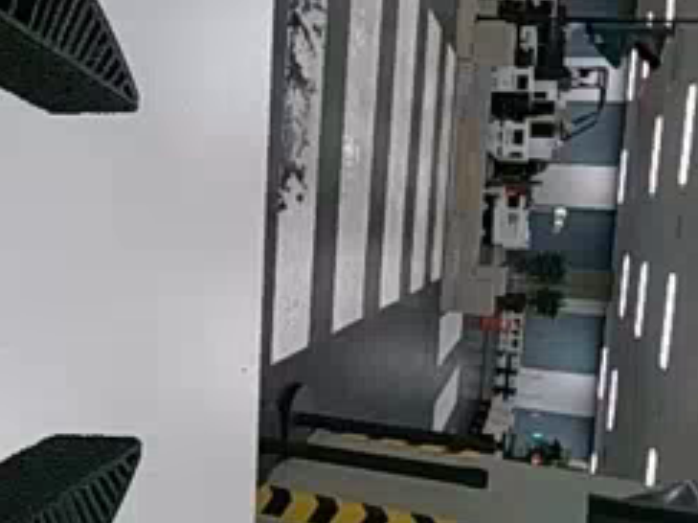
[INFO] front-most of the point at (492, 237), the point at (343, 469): The point at (343, 469).
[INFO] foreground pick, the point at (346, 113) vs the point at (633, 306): The point at (346, 113).
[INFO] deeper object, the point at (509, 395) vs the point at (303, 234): The point at (509, 395).
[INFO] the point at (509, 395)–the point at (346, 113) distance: 9.0 meters.
